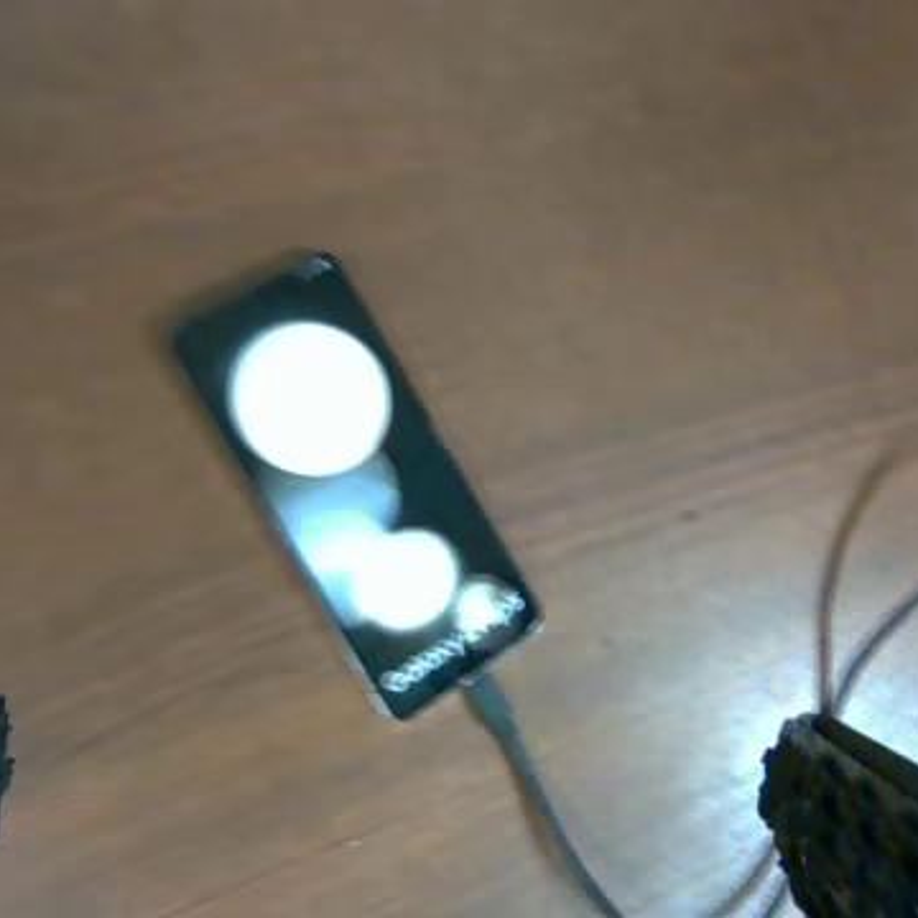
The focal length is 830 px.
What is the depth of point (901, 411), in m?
0.378
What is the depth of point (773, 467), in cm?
35.7
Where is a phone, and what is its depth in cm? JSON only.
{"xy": [371, 508], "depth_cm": 30.6}
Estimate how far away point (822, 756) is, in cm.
8.9
